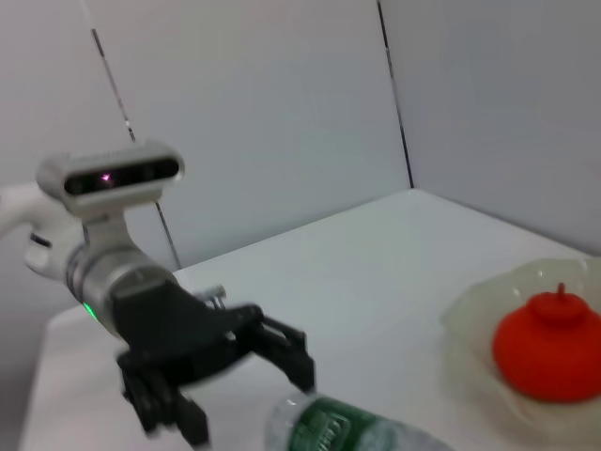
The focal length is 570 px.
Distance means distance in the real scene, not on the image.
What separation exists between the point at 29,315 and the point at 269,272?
0.363 meters

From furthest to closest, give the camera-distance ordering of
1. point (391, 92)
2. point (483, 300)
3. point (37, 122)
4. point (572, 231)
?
1. point (391, 92)
2. point (37, 122)
3. point (572, 231)
4. point (483, 300)

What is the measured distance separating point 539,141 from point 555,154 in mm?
27

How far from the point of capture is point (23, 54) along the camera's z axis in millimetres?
743

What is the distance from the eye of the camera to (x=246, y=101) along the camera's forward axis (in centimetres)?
86.2

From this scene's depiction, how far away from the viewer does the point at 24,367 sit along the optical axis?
86.6cm

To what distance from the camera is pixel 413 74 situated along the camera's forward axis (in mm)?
856

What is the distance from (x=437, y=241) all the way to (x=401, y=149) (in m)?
0.247

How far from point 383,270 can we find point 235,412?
0.278 m

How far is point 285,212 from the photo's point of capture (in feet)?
3.104

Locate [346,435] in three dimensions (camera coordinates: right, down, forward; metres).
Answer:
(0.025, 0.135, 0.370)

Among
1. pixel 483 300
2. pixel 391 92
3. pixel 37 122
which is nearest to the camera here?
pixel 483 300

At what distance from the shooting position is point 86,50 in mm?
767

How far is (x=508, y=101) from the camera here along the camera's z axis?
2.219 feet

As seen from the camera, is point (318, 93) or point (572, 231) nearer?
point (572, 231)

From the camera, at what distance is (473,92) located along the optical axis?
73.4 cm

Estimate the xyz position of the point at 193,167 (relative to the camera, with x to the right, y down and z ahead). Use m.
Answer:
(-0.176, -0.092, 0.889)

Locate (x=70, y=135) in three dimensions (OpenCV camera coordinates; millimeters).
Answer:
(-334, -129, 811)

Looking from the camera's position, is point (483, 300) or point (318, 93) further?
point (318, 93)

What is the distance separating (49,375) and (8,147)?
319mm

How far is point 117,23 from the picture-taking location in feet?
2.533

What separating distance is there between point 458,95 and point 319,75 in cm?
22.3

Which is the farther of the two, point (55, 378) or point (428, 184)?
point (428, 184)
